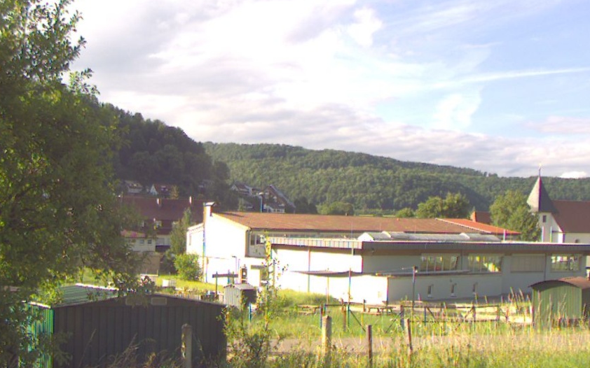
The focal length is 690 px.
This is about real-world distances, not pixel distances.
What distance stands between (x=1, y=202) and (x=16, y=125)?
981 millimetres

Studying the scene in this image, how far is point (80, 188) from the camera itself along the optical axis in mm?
6247

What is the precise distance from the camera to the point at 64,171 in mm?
6181

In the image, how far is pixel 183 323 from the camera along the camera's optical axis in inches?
320

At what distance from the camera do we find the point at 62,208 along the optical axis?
20.5 feet

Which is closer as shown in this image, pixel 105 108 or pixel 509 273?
pixel 105 108

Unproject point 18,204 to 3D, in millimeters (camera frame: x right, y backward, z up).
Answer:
(-2899, -6912, -186)

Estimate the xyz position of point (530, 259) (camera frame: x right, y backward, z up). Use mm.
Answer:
(22848, -72988, -7492)

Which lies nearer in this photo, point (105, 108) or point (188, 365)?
point (105, 108)

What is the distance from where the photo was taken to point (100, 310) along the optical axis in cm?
834

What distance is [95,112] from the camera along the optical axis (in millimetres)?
7174

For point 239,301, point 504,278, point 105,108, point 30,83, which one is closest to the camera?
point 30,83

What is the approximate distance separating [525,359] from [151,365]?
550cm

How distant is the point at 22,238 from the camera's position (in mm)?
5844

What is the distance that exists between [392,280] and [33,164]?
5182 centimetres

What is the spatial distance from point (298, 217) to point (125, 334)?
72323 millimetres

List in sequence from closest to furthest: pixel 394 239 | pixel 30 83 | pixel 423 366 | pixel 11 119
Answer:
1. pixel 30 83
2. pixel 11 119
3. pixel 423 366
4. pixel 394 239

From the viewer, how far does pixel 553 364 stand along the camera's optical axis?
9077 millimetres

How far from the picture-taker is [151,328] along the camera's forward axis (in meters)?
8.74

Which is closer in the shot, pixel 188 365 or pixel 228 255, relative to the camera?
pixel 188 365

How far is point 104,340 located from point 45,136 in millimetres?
2965

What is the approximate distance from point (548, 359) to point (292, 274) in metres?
57.4

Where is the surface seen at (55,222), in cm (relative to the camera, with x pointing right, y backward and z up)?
(-213, -590, -31)
